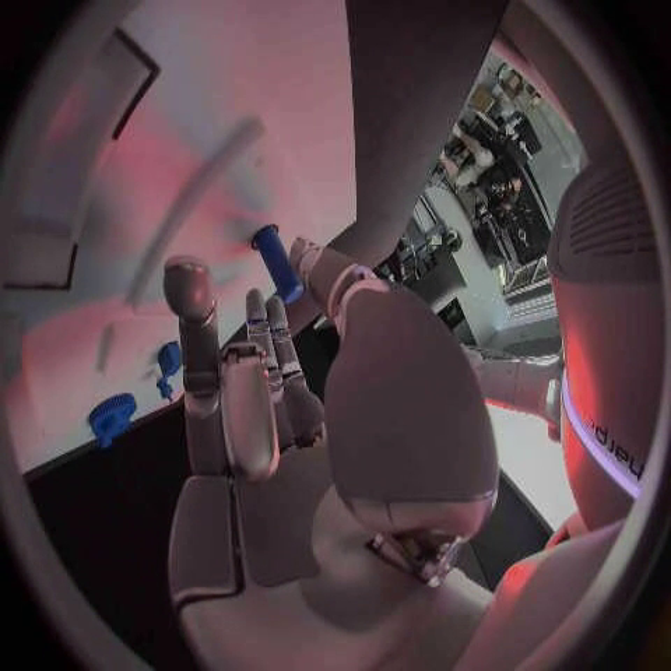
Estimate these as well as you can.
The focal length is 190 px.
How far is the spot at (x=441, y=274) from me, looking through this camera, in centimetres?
~136.7 cm

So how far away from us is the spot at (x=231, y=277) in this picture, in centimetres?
~13.2 cm

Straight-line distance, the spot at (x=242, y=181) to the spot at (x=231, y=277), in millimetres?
~70 mm

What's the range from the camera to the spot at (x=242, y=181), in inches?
~3.0 in

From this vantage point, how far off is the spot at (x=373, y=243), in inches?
~14.4 in

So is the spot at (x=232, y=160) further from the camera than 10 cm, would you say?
no

